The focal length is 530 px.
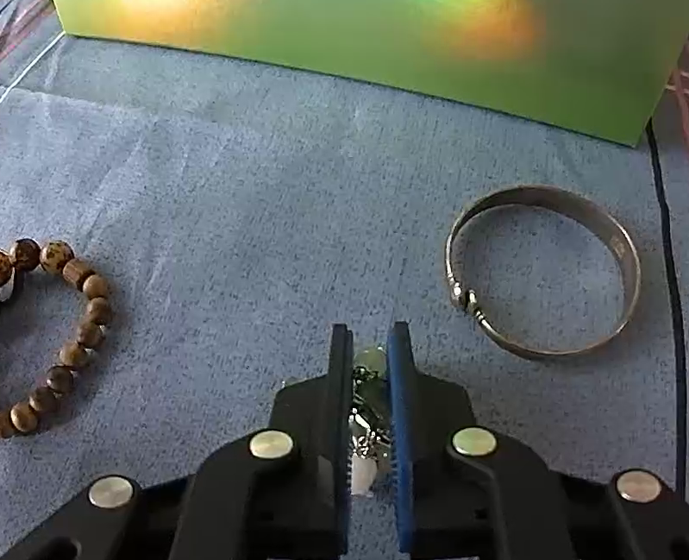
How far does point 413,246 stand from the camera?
16.0 centimetres

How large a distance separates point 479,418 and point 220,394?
6.8 cm

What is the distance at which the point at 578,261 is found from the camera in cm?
15.6

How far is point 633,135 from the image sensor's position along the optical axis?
174 mm

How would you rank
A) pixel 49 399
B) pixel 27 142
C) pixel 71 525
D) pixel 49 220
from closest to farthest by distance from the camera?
pixel 71 525 → pixel 49 399 → pixel 49 220 → pixel 27 142

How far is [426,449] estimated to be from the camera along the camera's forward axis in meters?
0.081

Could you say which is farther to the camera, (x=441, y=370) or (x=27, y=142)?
(x=27, y=142)

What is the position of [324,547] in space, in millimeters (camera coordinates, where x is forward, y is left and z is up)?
(69, 3, -38)

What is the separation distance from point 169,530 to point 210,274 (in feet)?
0.318

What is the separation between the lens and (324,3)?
169 millimetres

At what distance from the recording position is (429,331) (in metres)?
0.145

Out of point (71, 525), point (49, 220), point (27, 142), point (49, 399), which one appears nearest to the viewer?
point (71, 525)

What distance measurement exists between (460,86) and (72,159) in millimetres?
150

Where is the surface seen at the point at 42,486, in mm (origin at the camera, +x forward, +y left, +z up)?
(121, 82, -59)

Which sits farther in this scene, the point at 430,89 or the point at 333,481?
the point at 430,89

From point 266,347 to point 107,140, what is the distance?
0.107m

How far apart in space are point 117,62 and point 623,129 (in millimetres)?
217

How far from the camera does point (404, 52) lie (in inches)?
7.00

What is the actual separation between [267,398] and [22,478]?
7.6cm

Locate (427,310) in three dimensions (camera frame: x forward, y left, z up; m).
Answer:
(0.149, -0.023, -0.009)

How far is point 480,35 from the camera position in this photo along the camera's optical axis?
0.528 ft

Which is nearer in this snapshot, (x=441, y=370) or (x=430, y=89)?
(x=441, y=370)

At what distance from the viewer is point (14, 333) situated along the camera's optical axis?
0.474 feet
